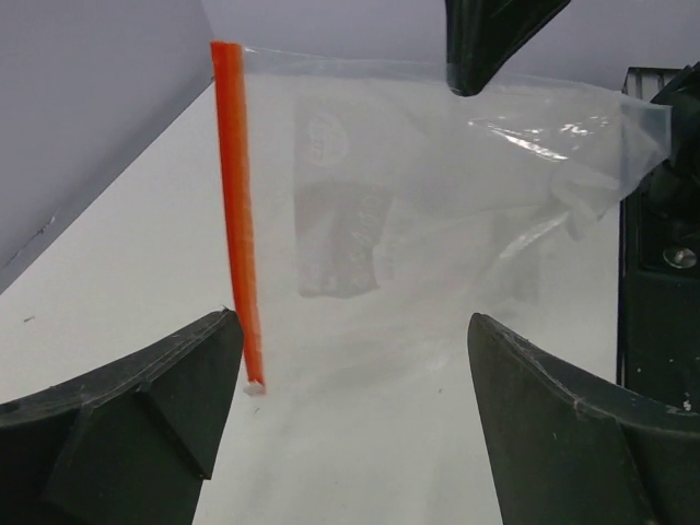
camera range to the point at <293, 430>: 42.1 cm
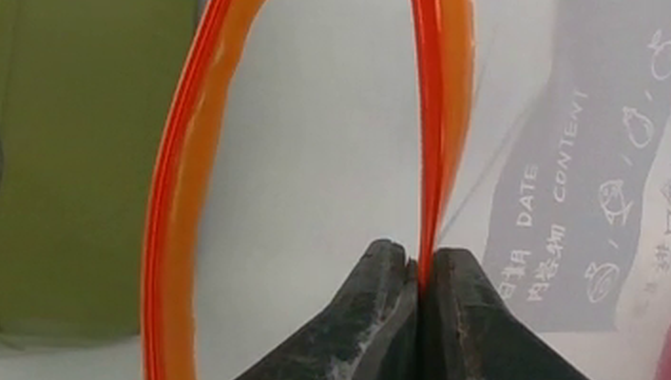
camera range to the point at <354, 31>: 48.7 cm
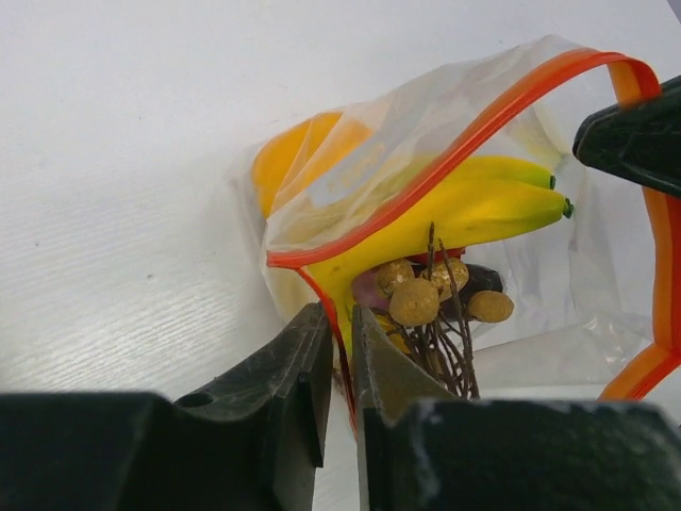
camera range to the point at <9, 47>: 32.2 cm
